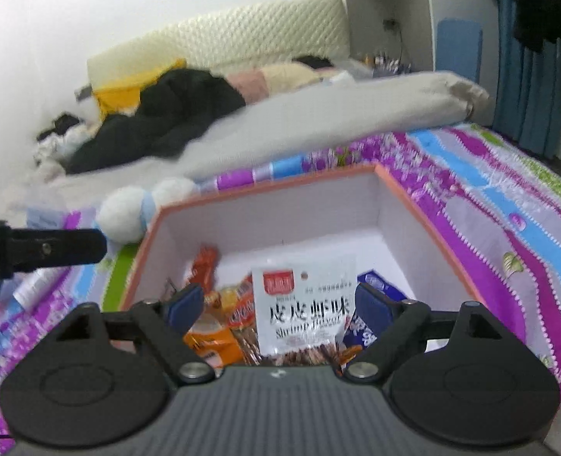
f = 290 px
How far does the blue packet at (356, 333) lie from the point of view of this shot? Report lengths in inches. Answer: approximately 11.9 inches
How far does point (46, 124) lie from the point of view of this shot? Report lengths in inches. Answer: approximately 58.4 inches
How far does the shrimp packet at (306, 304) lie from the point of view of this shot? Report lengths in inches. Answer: approximately 11.8 inches
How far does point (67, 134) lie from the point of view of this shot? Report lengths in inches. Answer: approximately 56.4 inches
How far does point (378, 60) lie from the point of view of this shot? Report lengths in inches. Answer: approximately 67.0 inches
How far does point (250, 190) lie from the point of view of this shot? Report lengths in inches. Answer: approximately 15.9 inches
